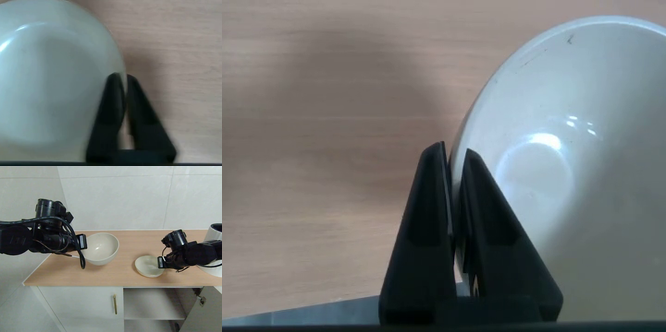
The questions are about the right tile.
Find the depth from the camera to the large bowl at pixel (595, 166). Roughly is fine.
Around 17 centimetres.
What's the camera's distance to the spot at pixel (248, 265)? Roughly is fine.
Around 22 centimetres.
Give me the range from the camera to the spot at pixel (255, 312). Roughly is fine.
Around 22 centimetres.
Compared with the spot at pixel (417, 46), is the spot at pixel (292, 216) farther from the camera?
No.
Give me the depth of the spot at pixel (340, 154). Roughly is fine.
Around 26 centimetres.
